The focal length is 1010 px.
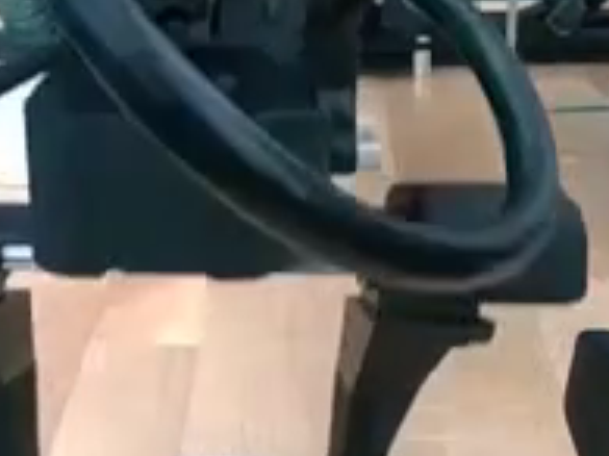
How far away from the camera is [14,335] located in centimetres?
24.3

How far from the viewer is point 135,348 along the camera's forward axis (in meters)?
0.425

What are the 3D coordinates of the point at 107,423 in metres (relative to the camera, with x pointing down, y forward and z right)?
(0.074, 0.381, -0.076)

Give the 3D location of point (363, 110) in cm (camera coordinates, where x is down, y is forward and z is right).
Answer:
(-7.8, 68.0, 3.7)

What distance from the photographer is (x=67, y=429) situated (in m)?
0.377

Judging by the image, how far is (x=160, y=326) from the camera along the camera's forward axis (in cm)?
44.0

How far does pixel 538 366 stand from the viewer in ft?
1.377

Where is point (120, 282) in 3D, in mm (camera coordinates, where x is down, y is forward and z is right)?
(26, 472, -88)

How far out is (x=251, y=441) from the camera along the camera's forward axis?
37.5 centimetres

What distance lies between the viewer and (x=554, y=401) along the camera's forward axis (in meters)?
0.401

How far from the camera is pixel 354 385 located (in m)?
0.256

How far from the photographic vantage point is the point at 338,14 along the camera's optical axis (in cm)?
24.2
